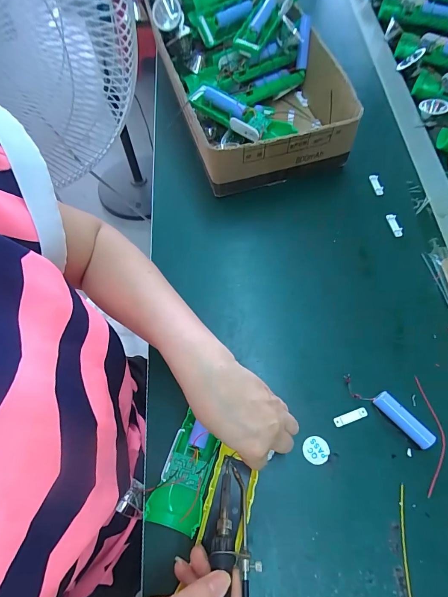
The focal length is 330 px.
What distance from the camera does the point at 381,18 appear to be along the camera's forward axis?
2.619ft

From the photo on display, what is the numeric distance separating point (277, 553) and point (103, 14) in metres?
0.600

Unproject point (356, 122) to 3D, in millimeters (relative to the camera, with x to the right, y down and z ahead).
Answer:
(180, -231, 467)

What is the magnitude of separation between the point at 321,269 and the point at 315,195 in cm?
12.9

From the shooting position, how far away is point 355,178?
0.519m

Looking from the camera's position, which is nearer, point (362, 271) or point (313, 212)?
point (362, 271)

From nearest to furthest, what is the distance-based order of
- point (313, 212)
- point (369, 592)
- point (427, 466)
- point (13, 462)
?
point (13, 462), point (369, 592), point (427, 466), point (313, 212)

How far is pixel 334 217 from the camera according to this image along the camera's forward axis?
0.480 metres

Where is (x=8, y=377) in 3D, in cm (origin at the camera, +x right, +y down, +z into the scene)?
(-12.7, 4.8, 18.9)

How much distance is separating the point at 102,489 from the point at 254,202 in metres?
0.416

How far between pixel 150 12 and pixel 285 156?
0.403m

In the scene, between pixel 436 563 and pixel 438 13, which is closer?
pixel 436 563

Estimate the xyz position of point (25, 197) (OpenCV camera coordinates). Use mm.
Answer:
(-149, -73, 259)

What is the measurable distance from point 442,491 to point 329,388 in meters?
0.145

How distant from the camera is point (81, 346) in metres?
0.247

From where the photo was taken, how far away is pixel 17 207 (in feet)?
0.818

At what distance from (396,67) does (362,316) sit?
55.3 centimetres

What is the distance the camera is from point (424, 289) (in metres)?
0.420

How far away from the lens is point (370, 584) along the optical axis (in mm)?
266

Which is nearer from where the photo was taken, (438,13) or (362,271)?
(362,271)

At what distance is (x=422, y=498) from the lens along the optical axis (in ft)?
0.986

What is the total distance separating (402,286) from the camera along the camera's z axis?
42.4cm

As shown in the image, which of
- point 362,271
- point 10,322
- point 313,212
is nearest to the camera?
point 10,322
